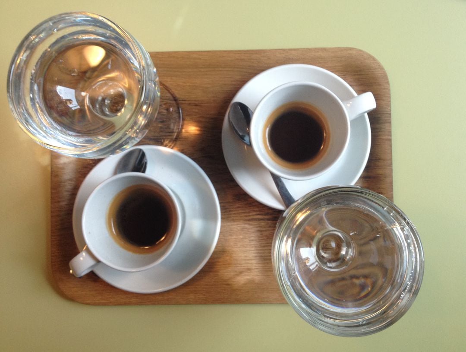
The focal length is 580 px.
Does the white espresso cup near [303, 128] fit in 0.052 meters of space side to side? Answer yes or no.
No
What's the white saucer near [190, 235]'s width in meters? Roughly is fine. Just the number.
0.12
At what distance from the camera does the metal teaspoon near [243, 133] appear in meters? Roughly is fine. Just the number.
0.45
If you measured straight from the white espresso cup near [303, 128] to the wooden serving tray near [238, 209] with a ruler, what would you get in meters? Roughly is fine. Just the number.
0.08
how wide would u say the wooden serving tray is
Use meters. Roughly is fine. Just the number.
0.31
